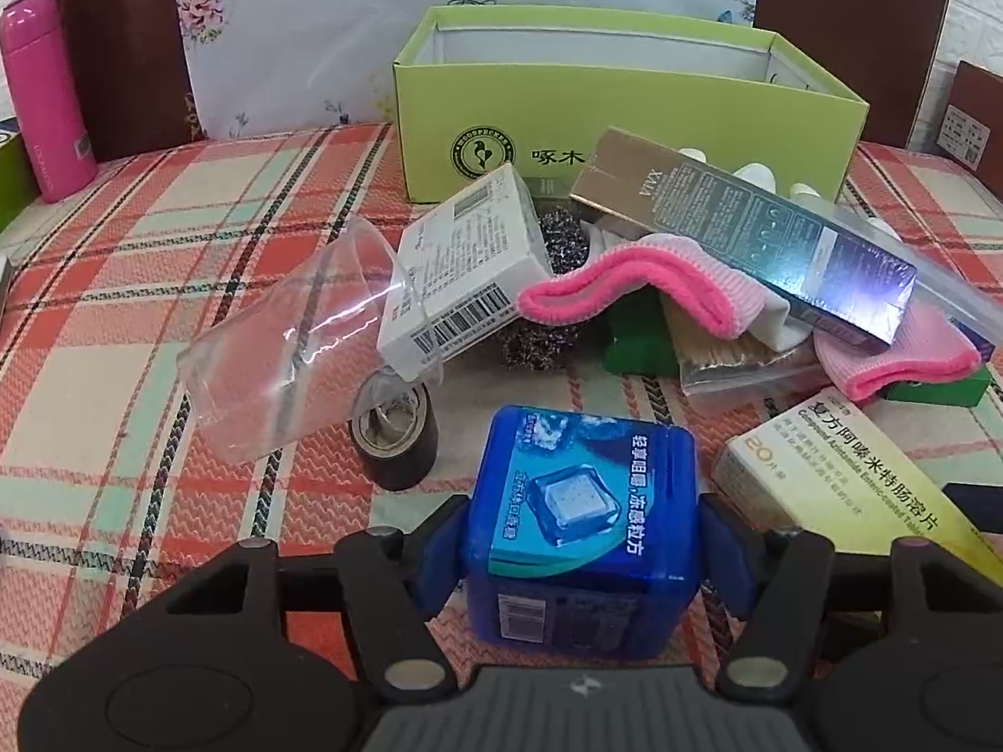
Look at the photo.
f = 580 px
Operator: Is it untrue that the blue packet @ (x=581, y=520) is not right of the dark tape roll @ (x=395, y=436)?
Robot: Yes
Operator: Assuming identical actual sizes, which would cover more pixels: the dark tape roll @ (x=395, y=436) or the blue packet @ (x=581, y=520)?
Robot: The blue packet
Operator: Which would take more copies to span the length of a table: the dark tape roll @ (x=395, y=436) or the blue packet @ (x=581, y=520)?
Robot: The dark tape roll
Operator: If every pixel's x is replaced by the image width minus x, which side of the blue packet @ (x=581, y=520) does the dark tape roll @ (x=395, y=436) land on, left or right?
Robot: Right
